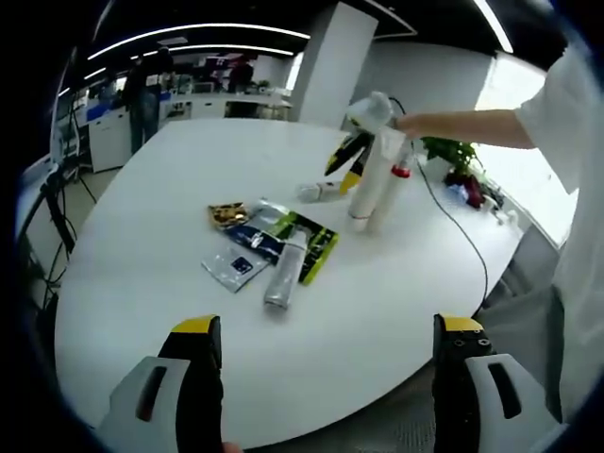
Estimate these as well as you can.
Estimate the camera's range to the spot at pixel (423, 165). Answer in a sentence.
The spot at pixel (423, 165) appears at a camera distance of 1101 millimeters.
how much further back is the spot at pixel (192, 195) compared to the spot at pixel (233, 381)
Answer in a sentence.
With the spot at pixel (233, 381) set to zero depth, the spot at pixel (192, 195) sits at 178 millimeters.
Tell me how far into the scene the spot at pixel (226, 84) sits, measured from the camera. Answer in a sentence.
The camera sees the spot at pixel (226, 84) at a depth of 2772 millimeters.
Camera-to-spot at pixel (195, 232) range? Answer in a sentence.
Along the camera's viewing axis, the spot at pixel (195, 232) is 249 millimeters out.
Camera-to-spot at pixel (265, 243) range? Answer in a sentence.
The spot at pixel (265, 243) has a depth from the camera of 271 millimeters.
Tell me the distance between the camera and the spot at pixel (354, 239). Answer in a sentence.
From where the picture was taken, the spot at pixel (354, 239) is about 337 millimeters away.
How far is the spot at pixel (423, 165) from the spot at pixel (265, 243)? Answer in a sentence.
The segment joining the spot at pixel (423, 165) and the spot at pixel (265, 243) has a length of 1186 millimeters.
